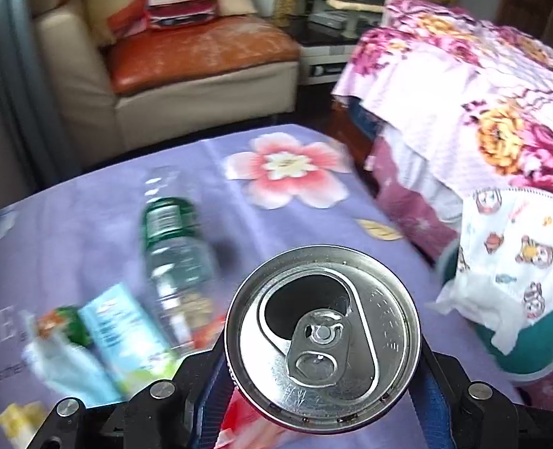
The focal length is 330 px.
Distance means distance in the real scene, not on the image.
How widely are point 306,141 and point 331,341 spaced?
1.348 feet

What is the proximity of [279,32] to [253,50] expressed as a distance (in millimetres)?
172

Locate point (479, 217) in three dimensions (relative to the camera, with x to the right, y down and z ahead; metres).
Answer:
(0.117, -0.005, 0.168)

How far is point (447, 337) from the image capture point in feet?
0.885

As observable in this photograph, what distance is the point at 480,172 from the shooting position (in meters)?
0.512

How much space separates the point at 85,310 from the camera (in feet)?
0.792

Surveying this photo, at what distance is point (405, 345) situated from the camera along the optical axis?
81 mm

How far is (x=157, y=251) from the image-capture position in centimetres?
24.8

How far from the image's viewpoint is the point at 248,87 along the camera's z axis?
41.78 inches

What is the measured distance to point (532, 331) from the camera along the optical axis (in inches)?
15.77

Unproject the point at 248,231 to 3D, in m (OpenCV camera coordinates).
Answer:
(-0.029, 0.007, 0.348)

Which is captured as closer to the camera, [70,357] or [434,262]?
[70,357]

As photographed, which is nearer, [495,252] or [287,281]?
[287,281]

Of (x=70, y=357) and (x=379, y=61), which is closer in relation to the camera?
(x=70, y=357)

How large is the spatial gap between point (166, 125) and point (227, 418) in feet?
3.336

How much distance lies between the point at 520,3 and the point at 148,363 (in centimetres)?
365.1

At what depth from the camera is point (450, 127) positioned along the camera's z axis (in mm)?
537

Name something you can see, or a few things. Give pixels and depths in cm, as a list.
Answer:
- floral cover (545,135): 41.8 cm
- armchair (176,70): 92.2 cm
- teal trash bin (529,341): 40.0 cm
- light blue carton (122,331): 23.6 cm
- red soda can (323,333): 8.4 cm
- green label (170,220): 26.8 cm
